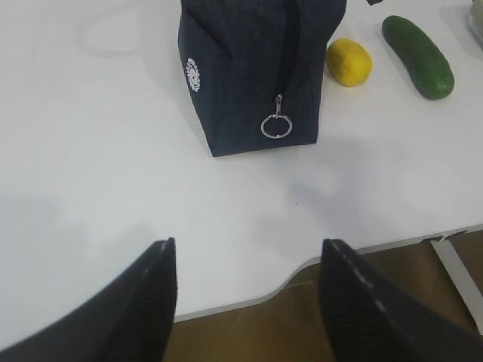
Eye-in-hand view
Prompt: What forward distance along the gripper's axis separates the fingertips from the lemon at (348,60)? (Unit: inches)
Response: Something like 13.8 in.

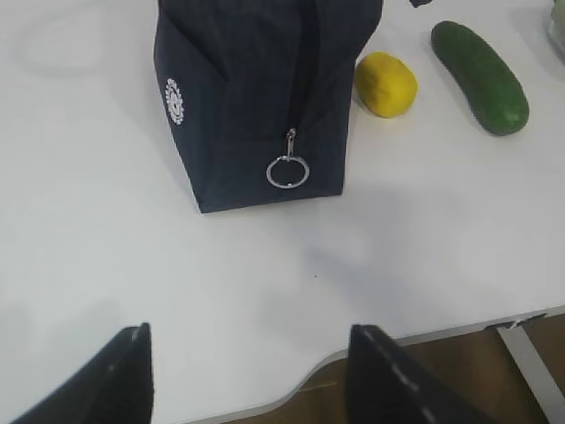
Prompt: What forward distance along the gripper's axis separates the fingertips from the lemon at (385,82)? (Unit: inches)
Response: Something like 13.8 in.

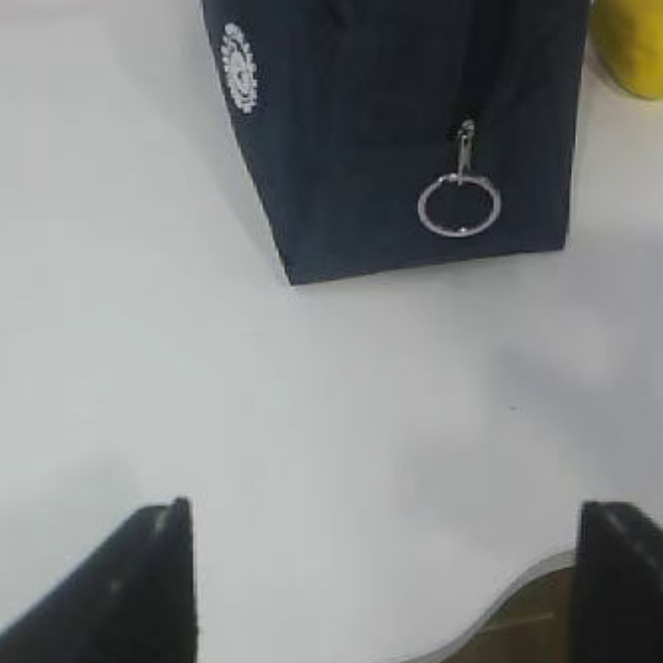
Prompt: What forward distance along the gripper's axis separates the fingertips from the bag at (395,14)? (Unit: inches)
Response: Something like 7.9 in.

